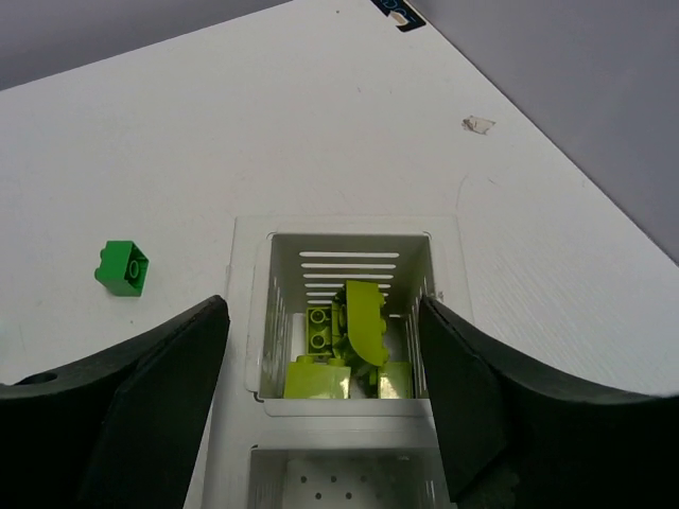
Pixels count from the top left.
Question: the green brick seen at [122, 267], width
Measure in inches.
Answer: approx. 1.3 in

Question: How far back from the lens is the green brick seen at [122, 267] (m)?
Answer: approx. 0.294 m

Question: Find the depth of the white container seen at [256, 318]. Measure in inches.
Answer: approx. 6.9 in

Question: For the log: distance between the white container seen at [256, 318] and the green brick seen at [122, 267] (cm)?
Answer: approx. 17.0 cm

